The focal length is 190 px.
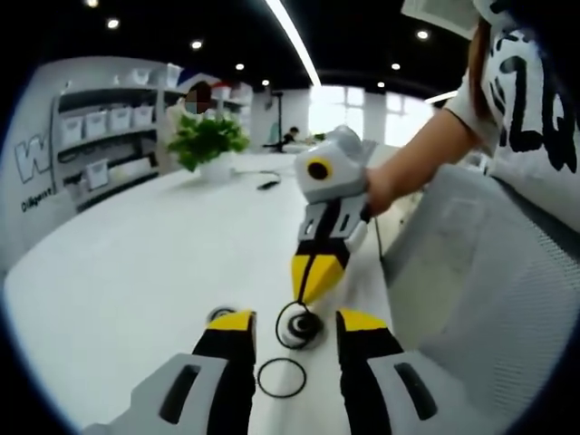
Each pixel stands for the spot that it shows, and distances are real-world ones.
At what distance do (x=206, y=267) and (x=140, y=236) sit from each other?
0.241m

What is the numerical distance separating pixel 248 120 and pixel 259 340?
4.848 meters

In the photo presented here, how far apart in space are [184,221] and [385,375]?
484mm

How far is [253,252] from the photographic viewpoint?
0.314 m

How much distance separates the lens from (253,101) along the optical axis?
13.863 feet

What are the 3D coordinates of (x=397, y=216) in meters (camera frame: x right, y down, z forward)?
(1.363, -0.083, 2.254)

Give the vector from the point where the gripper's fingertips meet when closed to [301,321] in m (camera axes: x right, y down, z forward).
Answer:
(0.005, 0.040, 0.059)

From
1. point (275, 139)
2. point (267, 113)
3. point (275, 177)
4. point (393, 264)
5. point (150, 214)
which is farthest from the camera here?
point (267, 113)

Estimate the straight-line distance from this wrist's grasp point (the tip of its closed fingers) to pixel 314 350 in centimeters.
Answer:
8.3

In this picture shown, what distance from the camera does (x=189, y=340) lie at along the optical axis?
0.157m

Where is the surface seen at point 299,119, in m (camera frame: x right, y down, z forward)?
(0.166, -2.623, 4.393)

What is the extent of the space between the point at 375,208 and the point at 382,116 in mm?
4986

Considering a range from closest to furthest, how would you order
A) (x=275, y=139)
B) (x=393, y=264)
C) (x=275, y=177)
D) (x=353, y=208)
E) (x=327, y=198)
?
1. (x=353, y=208)
2. (x=327, y=198)
3. (x=393, y=264)
4. (x=275, y=177)
5. (x=275, y=139)

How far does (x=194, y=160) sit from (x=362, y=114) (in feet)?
15.279

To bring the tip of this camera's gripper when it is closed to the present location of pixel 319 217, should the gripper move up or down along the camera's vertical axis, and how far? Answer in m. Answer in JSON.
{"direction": "up", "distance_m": 0.064}

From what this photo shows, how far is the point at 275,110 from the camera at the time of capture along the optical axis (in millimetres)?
4201

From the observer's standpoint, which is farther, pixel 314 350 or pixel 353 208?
pixel 353 208

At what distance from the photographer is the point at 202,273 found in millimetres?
260

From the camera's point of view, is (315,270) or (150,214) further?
(150,214)

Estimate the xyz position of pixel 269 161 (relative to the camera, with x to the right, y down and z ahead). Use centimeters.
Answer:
(-16.3, -42.4, 129.2)

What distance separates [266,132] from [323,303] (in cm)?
487.7

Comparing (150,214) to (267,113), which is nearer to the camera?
(150,214)

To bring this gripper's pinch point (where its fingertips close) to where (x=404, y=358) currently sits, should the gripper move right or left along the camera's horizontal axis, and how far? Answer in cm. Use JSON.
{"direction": "right", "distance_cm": 3.7}

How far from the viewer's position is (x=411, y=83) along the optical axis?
2.990m

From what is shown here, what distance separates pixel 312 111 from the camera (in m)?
4.273

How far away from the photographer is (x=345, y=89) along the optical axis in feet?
12.735

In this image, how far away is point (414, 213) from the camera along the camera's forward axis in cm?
25.8
